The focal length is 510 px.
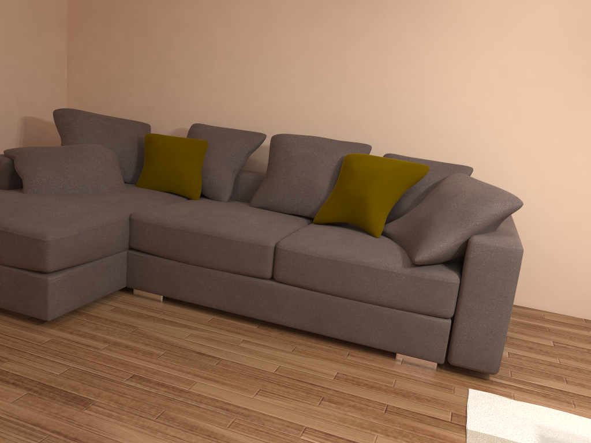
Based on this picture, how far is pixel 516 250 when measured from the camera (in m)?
2.50

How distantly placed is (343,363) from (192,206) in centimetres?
150

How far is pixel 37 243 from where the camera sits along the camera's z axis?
8.74 feet

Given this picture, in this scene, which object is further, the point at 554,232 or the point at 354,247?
the point at 554,232

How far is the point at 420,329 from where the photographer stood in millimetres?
2723

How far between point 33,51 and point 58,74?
13.3 inches

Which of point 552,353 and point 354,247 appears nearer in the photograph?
point 354,247

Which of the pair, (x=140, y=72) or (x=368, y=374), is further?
(x=140, y=72)

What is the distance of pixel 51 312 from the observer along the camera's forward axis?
274cm

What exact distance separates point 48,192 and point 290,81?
2.05m

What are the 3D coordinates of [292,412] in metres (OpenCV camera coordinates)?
(-0.01, 0.84, 2.24)

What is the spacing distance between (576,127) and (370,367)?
2.30 m

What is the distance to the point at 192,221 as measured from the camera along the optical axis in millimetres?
3132

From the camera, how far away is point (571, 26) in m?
3.50

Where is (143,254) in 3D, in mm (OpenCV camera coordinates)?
(-966, 207, 3251)

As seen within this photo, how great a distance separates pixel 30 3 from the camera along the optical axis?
4447 millimetres

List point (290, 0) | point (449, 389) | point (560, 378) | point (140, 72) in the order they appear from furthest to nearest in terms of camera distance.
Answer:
1. point (140, 72)
2. point (290, 0)
3. point (560, 378)
4. point (449, 389)

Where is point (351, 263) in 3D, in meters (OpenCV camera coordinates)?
(0.30, 0.23, 2.78)

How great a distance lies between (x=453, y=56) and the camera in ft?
12.4

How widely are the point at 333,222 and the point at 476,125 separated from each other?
4.56 feet

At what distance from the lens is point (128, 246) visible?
3.28m

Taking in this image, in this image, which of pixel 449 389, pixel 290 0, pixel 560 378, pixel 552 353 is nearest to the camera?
pixel 449 389

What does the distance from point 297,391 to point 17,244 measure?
5.44 feet
